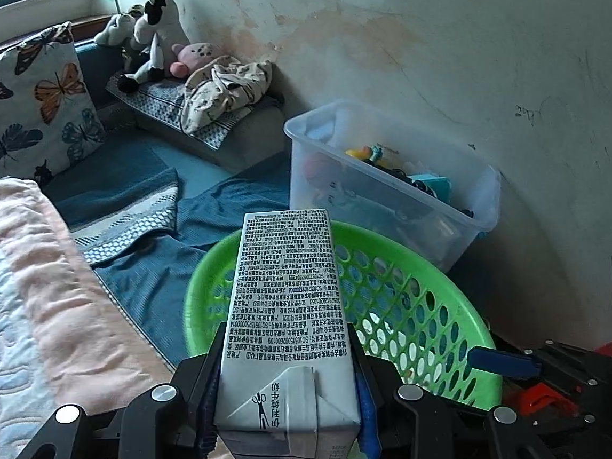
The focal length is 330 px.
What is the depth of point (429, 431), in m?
0.062
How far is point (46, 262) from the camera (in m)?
0.255
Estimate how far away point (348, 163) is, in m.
0.550
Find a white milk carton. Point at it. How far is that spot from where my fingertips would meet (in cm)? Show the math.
Where the fingertips would meet: pixel (282, 335), depth ≈ 13.1 cm
White milk carton: pixel (285, 313), depth ≈ 10.9 cm
Ahead = object depth - fingertip depth = 10.9 - 13.1 = -2.2 cm
Right of the fingertips ≈ 0.1 cm
Down from the fingertips ≈ -1.3 cm
Total distance = sqrt(ahead^2 + right^2 + down^2) = sqrt((-2.2)^2 + 0.1^2 + (-1.3)^2) = 2.6 cm
